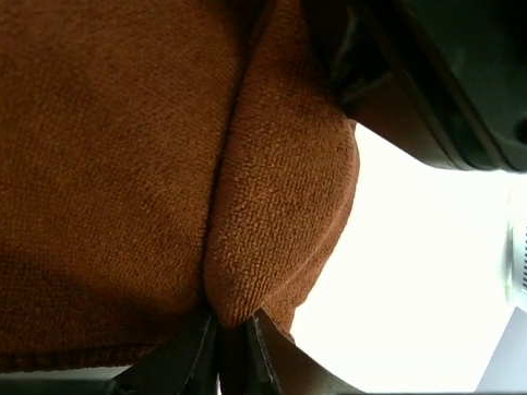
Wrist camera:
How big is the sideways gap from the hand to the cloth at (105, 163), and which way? Left 3.3 cm
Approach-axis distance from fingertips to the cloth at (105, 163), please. 1.2 cm
